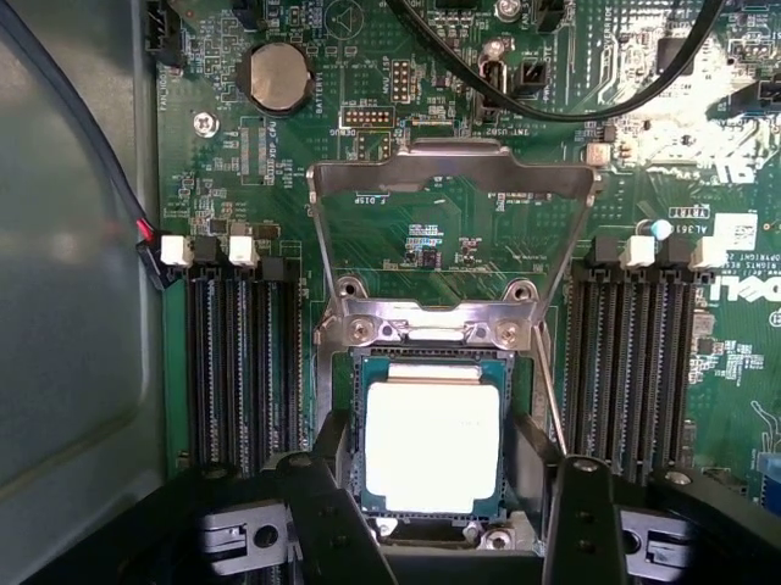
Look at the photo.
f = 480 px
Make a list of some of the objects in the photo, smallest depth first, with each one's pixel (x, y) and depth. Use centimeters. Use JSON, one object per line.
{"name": "metal screw", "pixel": [679, 478], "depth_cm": 9.7}
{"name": "black cable", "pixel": [25, 40], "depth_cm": 10.3}
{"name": "metal screw", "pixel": [493, 50], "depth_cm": 13.8}
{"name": "black cable", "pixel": [630, 106], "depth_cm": 13.8}
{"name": "green motherboard", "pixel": [696, 160], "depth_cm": 15.0}
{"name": "black memory slot", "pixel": [687, 299], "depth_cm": 15.1}
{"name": "black memory slot", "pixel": [609, 295], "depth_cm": 15.1}
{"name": "metal screw", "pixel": [505, 332], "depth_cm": 15.2}
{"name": "metal CPU socket bracket", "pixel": [515, 322], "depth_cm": 15.3}
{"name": "black memory slot", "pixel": [654, 332], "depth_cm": 15.3}
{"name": "black memory slot", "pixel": [640, 347], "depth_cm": 15.3}
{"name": "black memory slot", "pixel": [624, 328], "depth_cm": 15.3}
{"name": "metal screw", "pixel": [361, 330], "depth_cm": 15.4}
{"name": "black memory slot", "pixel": [576, 312], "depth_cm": 15.4}
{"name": "metal screw", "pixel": [205, 126], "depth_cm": 15.5}
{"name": "black memory slot", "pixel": [590, 349], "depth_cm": 15.5}
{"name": "black memory slot", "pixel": [197, 345], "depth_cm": 16.0}

